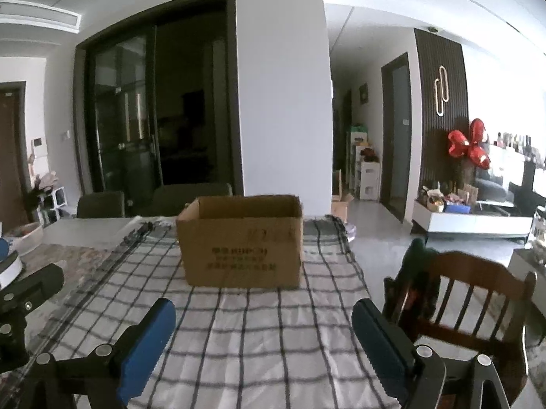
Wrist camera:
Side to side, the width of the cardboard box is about 23 centimeters.
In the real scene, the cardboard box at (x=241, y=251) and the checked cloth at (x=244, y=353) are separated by 18 centimeters, point to point.
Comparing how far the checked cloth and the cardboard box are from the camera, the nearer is the checked cloth.
